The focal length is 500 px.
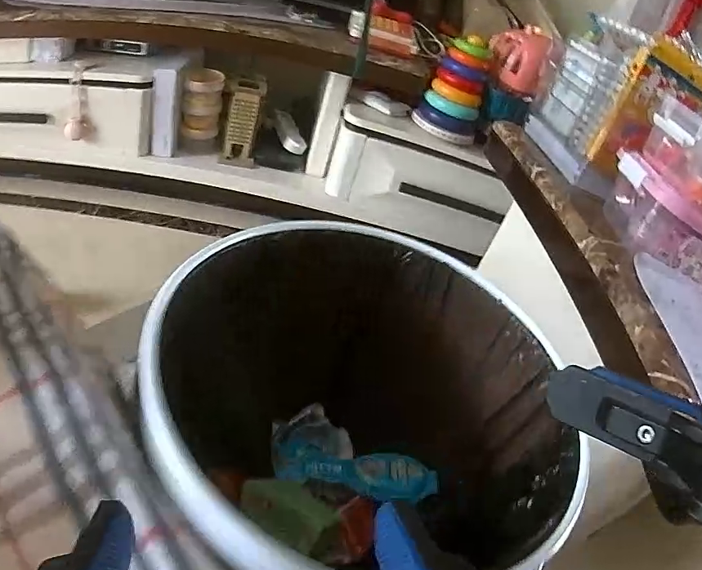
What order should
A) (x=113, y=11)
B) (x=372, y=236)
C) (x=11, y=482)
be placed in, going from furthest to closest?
(x=113, y=11)
(x=372, y=236)
(x=11, y=482)

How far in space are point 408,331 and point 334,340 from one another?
0.041 m

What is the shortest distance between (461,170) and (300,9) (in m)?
0.519

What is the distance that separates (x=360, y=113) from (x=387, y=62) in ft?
0.423

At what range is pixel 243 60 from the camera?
1.107 m

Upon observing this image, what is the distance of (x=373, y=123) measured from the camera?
3.461ft

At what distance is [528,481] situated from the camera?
0.723 ft

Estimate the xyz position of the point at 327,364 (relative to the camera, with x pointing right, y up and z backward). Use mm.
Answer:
(-13, -44, -289)

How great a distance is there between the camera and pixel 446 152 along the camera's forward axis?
3.534ft

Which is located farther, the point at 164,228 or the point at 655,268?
the point at 164,228

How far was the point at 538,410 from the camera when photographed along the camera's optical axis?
0.236 meters

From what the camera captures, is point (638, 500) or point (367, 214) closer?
point (638, 500)

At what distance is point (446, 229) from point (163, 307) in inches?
42.78

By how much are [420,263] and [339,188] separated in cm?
89.7

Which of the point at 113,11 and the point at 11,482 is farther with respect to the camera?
the point at 113,11

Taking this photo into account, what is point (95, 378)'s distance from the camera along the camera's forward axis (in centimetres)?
18.1

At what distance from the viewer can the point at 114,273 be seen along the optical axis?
3.146ft

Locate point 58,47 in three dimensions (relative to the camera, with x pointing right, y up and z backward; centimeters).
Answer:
(-61.8, 57.4, -95.3)

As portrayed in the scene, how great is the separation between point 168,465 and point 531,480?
6.47 inches

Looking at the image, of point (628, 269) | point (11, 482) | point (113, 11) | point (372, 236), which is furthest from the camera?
point (113, 11)

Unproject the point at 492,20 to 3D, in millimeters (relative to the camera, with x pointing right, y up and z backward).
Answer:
(353, 625, -1075)

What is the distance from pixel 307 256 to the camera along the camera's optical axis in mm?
262

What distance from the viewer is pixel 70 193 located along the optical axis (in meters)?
1.099
